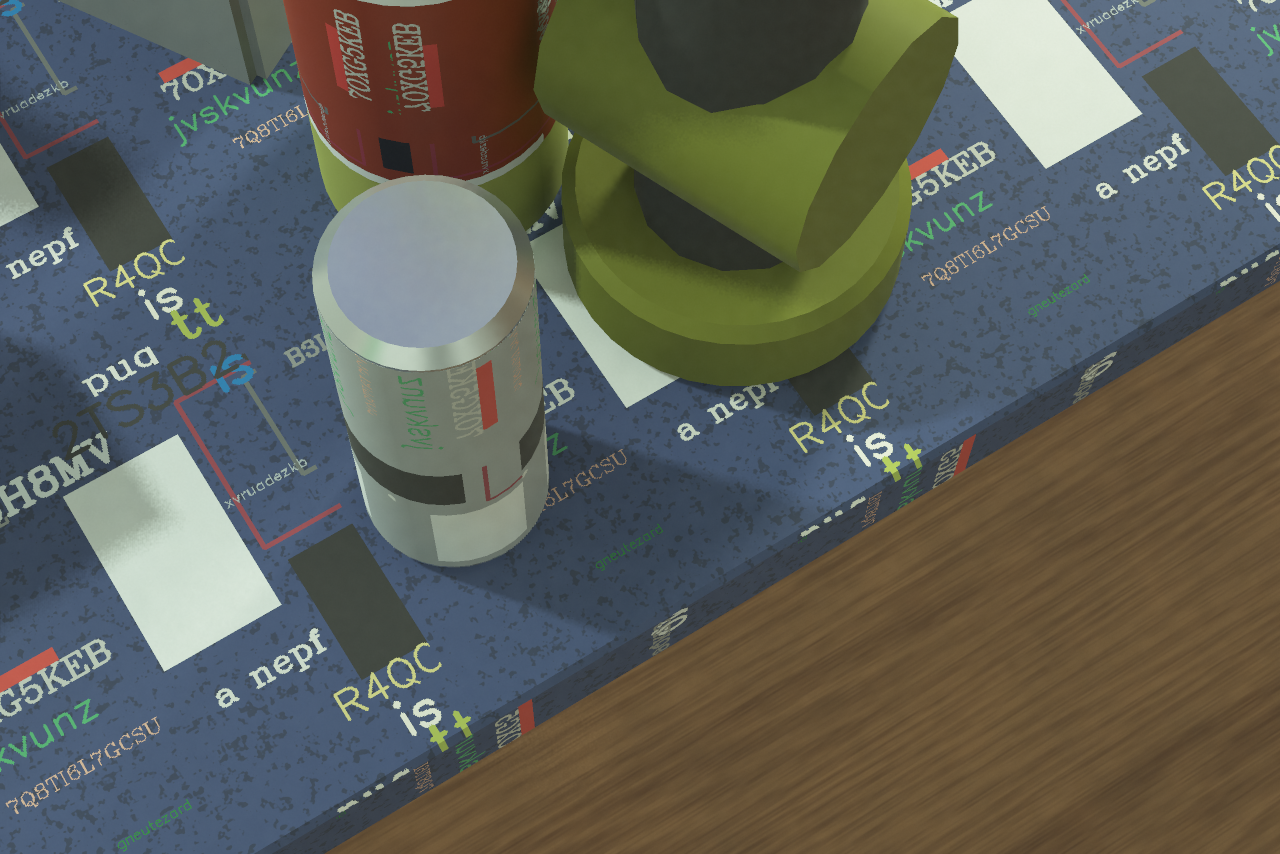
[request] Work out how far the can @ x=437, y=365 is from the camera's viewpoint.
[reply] 572 millimetres
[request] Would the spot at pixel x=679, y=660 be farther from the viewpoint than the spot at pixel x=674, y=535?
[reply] yep
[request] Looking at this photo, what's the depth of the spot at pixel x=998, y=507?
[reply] 1726 millimetres
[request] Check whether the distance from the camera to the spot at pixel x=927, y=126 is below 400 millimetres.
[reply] nope
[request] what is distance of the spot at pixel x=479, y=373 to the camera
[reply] 582 millimetres
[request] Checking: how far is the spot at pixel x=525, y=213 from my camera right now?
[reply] 727 millimetres
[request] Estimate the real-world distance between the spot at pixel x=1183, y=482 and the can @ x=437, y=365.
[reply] 1242 millimetres
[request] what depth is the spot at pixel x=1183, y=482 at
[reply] 1735 millimetres
